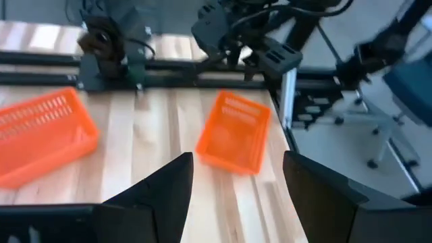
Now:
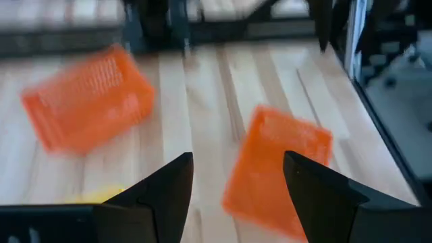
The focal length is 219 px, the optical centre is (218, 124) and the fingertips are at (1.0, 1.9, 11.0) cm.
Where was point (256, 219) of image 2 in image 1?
out of view
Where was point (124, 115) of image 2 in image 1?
[66, 150]
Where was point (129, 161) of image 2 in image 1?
[65, 196]
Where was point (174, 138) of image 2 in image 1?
[114, 176]
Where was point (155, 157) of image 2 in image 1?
[93, 193]
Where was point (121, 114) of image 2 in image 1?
[64, 149]
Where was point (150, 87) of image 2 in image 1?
[98, 124]
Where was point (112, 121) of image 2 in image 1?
[52, 155]
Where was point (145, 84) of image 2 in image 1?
[93, 122]
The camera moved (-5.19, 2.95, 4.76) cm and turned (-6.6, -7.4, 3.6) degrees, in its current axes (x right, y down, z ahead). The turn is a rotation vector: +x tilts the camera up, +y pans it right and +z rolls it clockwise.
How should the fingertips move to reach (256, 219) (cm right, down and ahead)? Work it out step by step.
Same point in image 1: out of view, so can't triangulate
Estimated depth ≈ 29.7 cm
Right of the camera = (x - centre x) × depth / focal length = (256 - 218) × 29.7 / 219 = 5.2 cm
Down from the camera = (y - centre y) × depth / focal length = (219 - 124) × 29.7 / 219 = 12.9 cm
From the fingertips = (right, down, depth) - fingertips = (5.2, 12.9, 29.7) - (1.0, 1.9, 11.0) = (4.2, 11.0, 18.7) cm
Between the fingers? no
